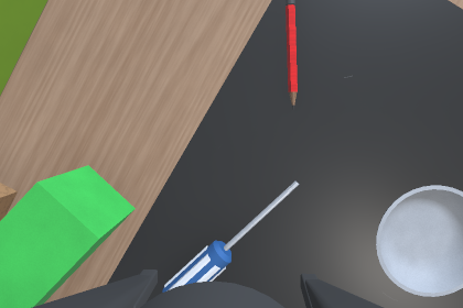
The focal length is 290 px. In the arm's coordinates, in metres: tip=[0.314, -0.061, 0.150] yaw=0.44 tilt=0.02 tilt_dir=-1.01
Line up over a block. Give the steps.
Block: at (12, 272)
Spot straight below the gripper: (238, 213)
Error right in the image ≈ -0.137 m
Error up in the image ≈ -0.021 m
Image right, in the arm's axes = (cos(yaw), sin(yaw)) = (cos(0.44), sin(0.44)) = (0.905, 0.426)
Image up, in the arm's axes = (-sin(yaw), cos(yaw)) = (-0.426, 0.905)
Move = error right × image right + error up × image up = -0.137 × (0.905, 0.426) + (-0.021) × (-0.426, 0.905) = (-0.115, -0.077) m
Goal = tip + move = (0.314, -0.061) + (-0.115, -0.077) = (0.199, -0.138) m
Distance to move = √((-0.115)² + (-0.077)²) = 0.138 m
Lined up to begin with (within 0.02 m)? 0.138 ≥ 0.02, so no
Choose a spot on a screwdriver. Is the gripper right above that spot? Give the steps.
Screwdriver: at (217, 253)
Spot straight below the gripper: (238, 213)
Error right in the image ≈ -0.014 m
Error up in the image ≈ -0.023 m
Image right, in the arm's axes = (cos(yaw), sin(yaw)) = (cos(0.44), sin(0.44)) = (0.905, 0.426)
Image up, in the arm's axes = (-sin(yaw), cos(yaw)) = (-0.426, 0.905)
Move = error right × image right + error up × image up = -0.014 × (0.905, 0.426) + (-0.023) × (-0.426, 0.905) = (-0.003, -0.027) m
Goal = tip + move = (0.314, -0.061) + (-0.003, -0.027) = (0.311, -0.088) m
Distance to move = √((-0.003)² + (-0.027)²) = 0.027 m
Lined up (within 0.02 m)? 0.027 ≥ 0.02, so no
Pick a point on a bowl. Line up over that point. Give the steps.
Bowl: at (433, 241)
Spot straight below the gripper: (238, 213)
Error right in the image ≈ 0.157 m
Error up in the image ≈ -0.017 m
Image right, in the arm's axes = (cos(yaw), sin(yaw)) = (cos(0.44), sin(0.44)) = (0.905, 0.426)
Image up, in the arm's axes = (-sin(yaw), cos(yaw)) = (-0.426, 0.905)
Move = error right × image right + error up × image up = 0.157 × (0.905, 0.426) + (-0.017) × (-0.426, 0.905) = (0.149, 0.051) m
Goal = tip + move = (0.314, -0.061) + (0.149, 0.051) = (0.463, -0.010) m
Distance to move = √(0.149² + 0.051²) = 0.157 m
Lined up to begin with (within 0.02 m)? 0.157 ≥ 0.02, so no
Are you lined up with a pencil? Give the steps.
Pencil: at (291, 46)
Spot straight below the gripper: (238, 213)
Error right in the image ≈ 0.038 m
Error up in the image ≈ 0.132 m
Image right, in the arm's axes = (cos(yaw), sin(yaw)) = (cos(0.44), sin(0.44)) = (0.905, 0.426)
Image up, in the arm's axes = (-sin(yaw), cos(yaw)) = (-0.426, 0.905)
Move = error right × image right + error up × image up = 0.038 × (0.905, 0.426) + 0.132 × (-0.426, 0.905) = (-0.022, 0.136) m
Goal = tip + move = (0.314, -0.061) + (-0.022, 0.136) = (0.292, 0.075) m
Distance to move = √((-0.022)² + 0.136²) = 0.138 m
Lined up (within 0.02 m)? 0.138 ≥ 0.02, so no
